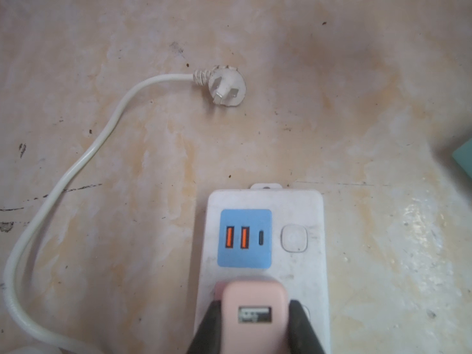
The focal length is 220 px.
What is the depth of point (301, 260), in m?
0.129
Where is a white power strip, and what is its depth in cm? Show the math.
Location: (264, 235)
Endpoints: (201, 260), (326, 273)
Size in the image = √((326 − 201)² + (273 − 260)²) = 126 px
True size ≈ 7.6 cm
Depth = focal length × true size / size in the image = 220 × 7.6 / 126 = 13.3 cm
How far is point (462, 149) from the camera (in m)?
0.147
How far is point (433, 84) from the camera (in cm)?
18.0
